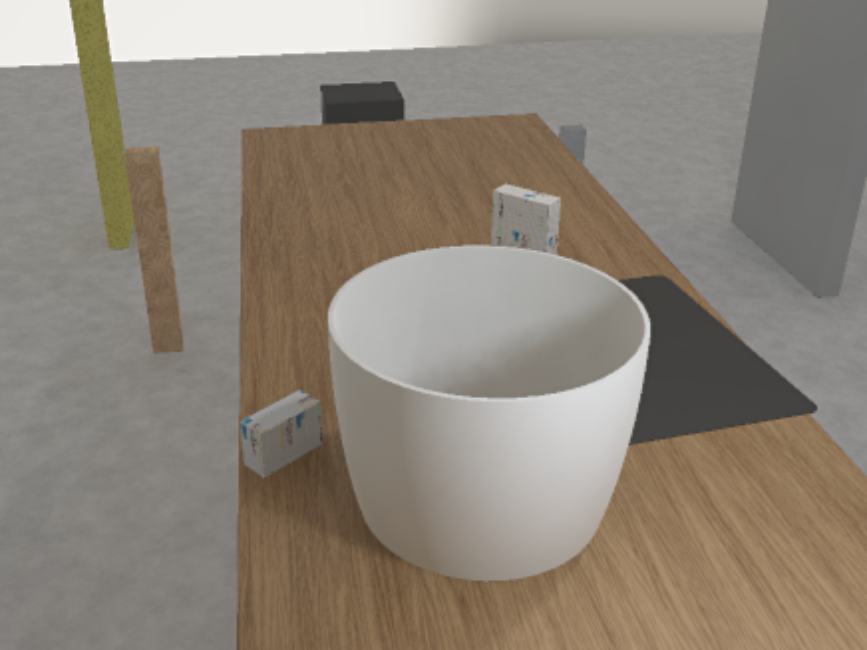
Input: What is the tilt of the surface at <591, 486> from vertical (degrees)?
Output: ~7°.
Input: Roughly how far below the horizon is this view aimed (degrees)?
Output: ~30°.
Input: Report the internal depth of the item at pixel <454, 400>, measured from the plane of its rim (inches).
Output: ~7.1 inches.
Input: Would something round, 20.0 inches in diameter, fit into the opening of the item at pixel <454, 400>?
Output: No.
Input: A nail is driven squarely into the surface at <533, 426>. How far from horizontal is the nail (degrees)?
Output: ~1°.
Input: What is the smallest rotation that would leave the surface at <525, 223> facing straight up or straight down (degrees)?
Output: ~90°.
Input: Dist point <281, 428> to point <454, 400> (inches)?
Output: ~10.4 inches.
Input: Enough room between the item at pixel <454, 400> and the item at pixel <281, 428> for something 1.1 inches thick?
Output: Yes.
